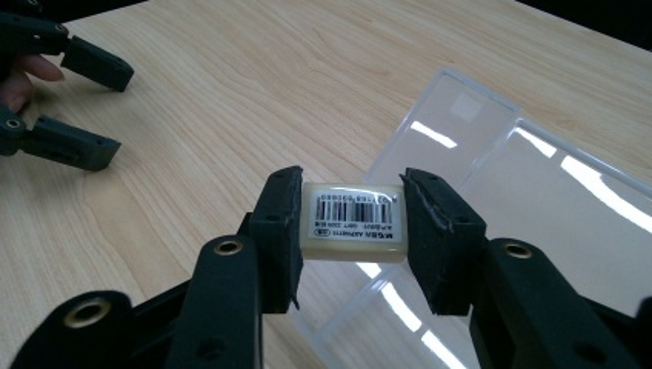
**Question:** Please report how much more distance separates the camera from the surface at (300, 162) than from the small pale eraser at pixel (354, 222).
A: 22 cm B: 12 cm C: 7 cm D: 40 cm
**Answer:** B

**Question:** How far from the camera would you say the surface at (185, 113) is?
A: 8 cm B: 14 cm C: 24 cm D: 41 cm
**Answer:** C

**Question:** Depth reading at the surface at (51, 128)?
A: 5 cm B: 8 cm C: 12 cm D: 17 cm
**Answer:** D

